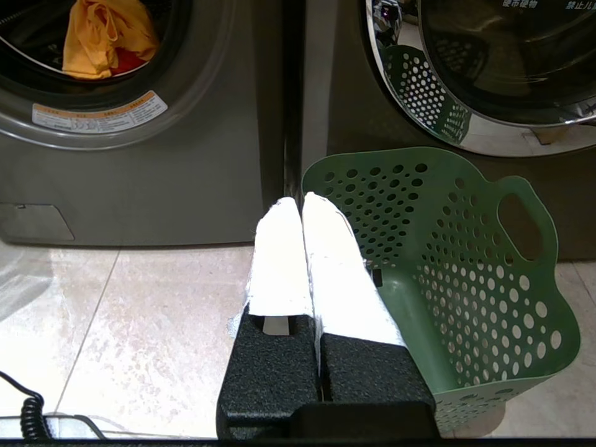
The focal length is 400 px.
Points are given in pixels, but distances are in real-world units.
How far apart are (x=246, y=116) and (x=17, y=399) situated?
26.22 inches

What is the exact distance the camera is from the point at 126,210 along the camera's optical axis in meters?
0.84

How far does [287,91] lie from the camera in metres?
0.70

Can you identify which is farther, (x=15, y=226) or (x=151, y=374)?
(x=15, y=226)

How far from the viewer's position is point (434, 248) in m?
0.78

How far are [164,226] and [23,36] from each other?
1.471 ft

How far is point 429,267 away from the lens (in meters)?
0.81

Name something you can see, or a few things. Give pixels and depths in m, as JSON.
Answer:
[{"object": "laundry basket", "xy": [464, 279], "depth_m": 0.693}]

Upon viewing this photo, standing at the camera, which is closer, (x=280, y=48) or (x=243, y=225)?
(x=280, y=48)

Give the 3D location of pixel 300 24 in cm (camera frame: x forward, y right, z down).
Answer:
(59.3, 0.3, -29.4)

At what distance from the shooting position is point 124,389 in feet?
2.36

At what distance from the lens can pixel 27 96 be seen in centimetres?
66.4

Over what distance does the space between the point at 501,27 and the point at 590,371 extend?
2.099 feet

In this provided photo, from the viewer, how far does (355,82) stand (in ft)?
2.04

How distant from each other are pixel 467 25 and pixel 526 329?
1.354 ft

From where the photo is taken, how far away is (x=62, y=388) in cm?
71.5

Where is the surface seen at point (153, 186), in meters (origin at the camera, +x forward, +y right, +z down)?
(0.789, -0.293, -0.074)
